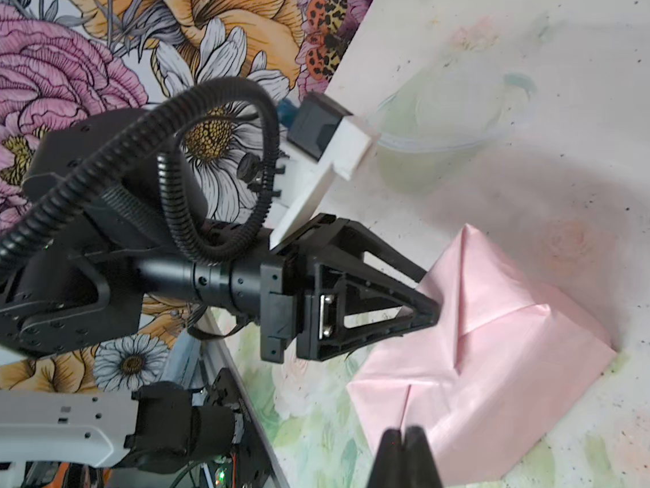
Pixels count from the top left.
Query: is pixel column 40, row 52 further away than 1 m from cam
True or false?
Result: false
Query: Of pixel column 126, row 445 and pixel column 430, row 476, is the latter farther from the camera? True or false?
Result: false
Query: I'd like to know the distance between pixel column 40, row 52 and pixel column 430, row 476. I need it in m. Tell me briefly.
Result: About 0.721 m, straight-line.
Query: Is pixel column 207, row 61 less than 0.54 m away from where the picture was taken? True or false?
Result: false
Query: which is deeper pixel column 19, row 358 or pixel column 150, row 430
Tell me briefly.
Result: Pixel column 150, row 430, by depth.
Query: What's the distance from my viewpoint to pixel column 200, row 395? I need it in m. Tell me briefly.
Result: 0.677 m.
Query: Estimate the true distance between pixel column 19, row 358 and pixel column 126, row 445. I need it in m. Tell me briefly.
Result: Just about 0.215 m.
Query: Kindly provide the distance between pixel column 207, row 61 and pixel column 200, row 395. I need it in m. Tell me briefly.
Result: Looks like 0.510 m.
